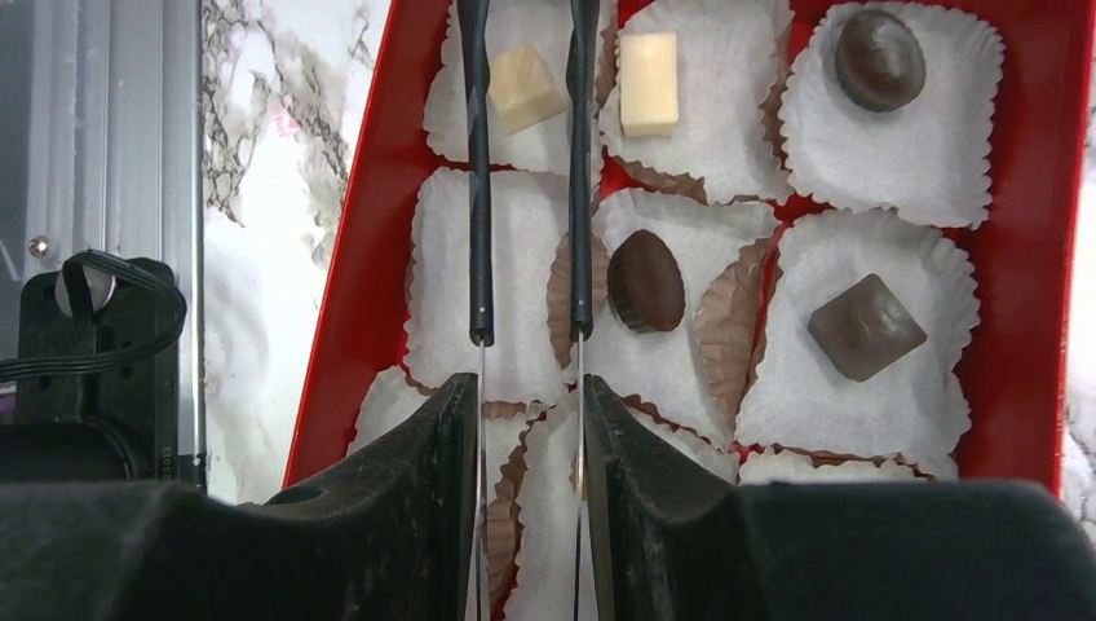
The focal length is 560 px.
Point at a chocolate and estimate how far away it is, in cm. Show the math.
Pixel: (865, 330)
Endpoints: (826, 355), (901, 305)
Size in the image = sqrt((901 - 826)^2 + (355 - 305)^2) = 90 px
True size: about 2.8 cm
Depth = focal length * true size / size in the image = 560 * 2.8 / 90 = 17.4 cm
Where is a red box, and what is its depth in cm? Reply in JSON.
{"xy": [1021, 245], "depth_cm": 15.7}
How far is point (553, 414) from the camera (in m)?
0.200
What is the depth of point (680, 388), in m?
0.194
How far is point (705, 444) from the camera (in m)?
0.189
